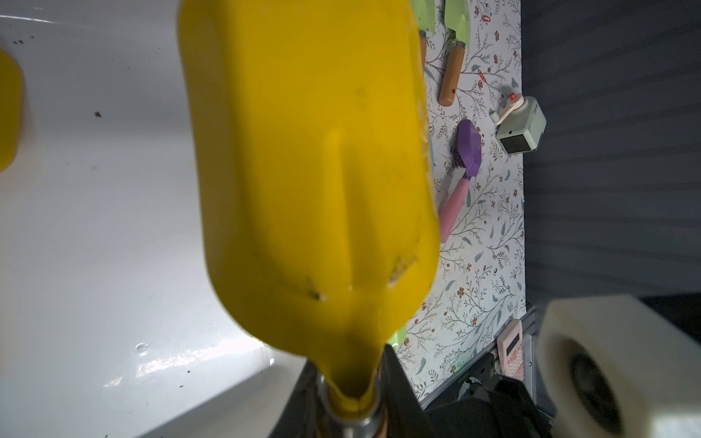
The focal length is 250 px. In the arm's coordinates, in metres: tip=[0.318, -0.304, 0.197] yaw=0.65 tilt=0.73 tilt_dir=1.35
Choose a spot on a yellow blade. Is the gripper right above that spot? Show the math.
Yellow blade: pixel (307, 96)
Where the gripper would land: (250, 272)
Error right in the picture ≈ -0.030 m (measured in the arm's xy plane; from this camera angle, the point appears right of the landing spot)
Error up in the picture ≈ 0.076 m
Picture right, in the arm's axes = (cos(yaw), sin(yaw)) = (cos(0.65), sin(0.65)) = (0.796, 0.605)
Picture up, in the arm's axes = (-sin(yaw), cos(yaw)) = (-0.605, 0.796)
Move = error right · picture right + error up · picture up = -0.030 · (0.796, 0.605) + 0.076 · (-0.605, 0.796) = (-0.070, 0.042) m
New position = tip + move = (0.318, -0.304) + (-0.070, 0.042) = (0.248, -0.262) m
Distance to move = √((-0.070)² + 0.042²) = 0.082 m
Lined up (within 0.02 m)? 0.082 ≥ 0.02, so no
